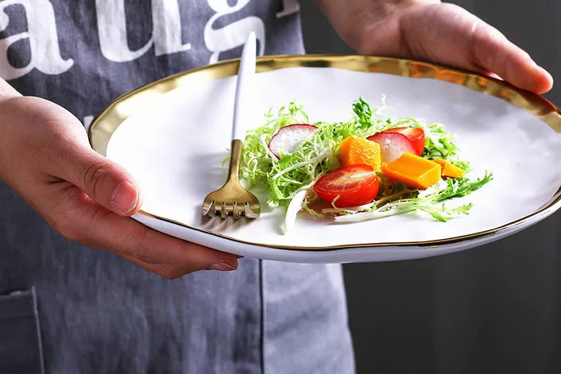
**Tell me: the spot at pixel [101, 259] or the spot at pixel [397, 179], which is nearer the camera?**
Of the spot at pixel [397, 179] and the spot at pixel [101, 259], the one nearer the lens is the spot at pixel [397, 179].

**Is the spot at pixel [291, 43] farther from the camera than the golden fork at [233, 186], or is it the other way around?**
From the camera's viewpoint, the farther of the spot at pixel [291, 43] and the golden fork at [233, 186] is the spot at pixel [291, 43].

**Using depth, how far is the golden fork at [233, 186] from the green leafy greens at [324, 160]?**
The estimated distance from the green leafy greens at [324, 160] to the golden fork at [233, 186] is 3 in.

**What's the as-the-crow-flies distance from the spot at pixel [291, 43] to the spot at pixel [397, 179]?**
The segment joining the spot at pixel [291, 43] and the spot at pixel [397, 179] has a length of 8 in.

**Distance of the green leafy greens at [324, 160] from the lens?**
The green leafy greens at [324, 160] sits 28 in from the camera.

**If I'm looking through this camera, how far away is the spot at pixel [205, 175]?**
In this image, the depth of the spot at pixel [205, 175] is roughly 27 in.

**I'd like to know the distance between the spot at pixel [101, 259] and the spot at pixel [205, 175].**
Taking depth into account, the spot at pixel [101, 259] and the spot at pixel [205, 175] are 6 in apart.

